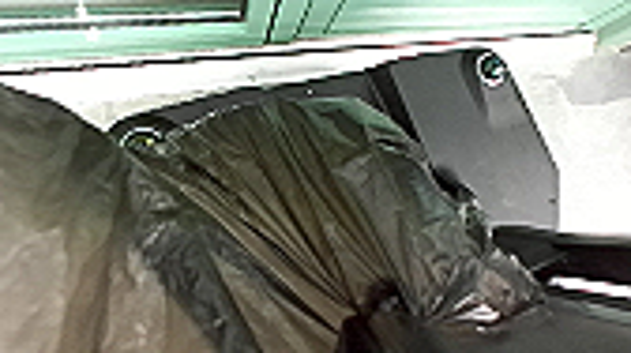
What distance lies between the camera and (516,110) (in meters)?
0.60

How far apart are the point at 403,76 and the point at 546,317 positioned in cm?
47.2

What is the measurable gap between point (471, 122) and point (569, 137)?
0.69 meters

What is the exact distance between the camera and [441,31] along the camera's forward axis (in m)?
0.93

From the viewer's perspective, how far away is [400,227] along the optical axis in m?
0.13

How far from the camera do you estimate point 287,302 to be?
0.13m

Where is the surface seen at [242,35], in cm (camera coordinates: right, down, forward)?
(-15.7, -30.3, 73.1)

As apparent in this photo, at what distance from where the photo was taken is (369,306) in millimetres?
121

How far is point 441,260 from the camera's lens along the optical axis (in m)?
0.12

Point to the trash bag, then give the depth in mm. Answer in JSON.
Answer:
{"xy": [272, 208], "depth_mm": 151}

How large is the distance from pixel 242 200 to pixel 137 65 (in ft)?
2.25

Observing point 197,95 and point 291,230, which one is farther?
point 197,95

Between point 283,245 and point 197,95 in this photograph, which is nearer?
point 283,245

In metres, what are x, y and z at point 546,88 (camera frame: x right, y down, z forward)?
(0.702, -0.269, 1.037)

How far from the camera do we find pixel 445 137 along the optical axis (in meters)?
0.55

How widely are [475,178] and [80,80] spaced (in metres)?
0.76

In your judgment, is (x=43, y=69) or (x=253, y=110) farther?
(x=43, y=69)

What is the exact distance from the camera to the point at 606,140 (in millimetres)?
1063
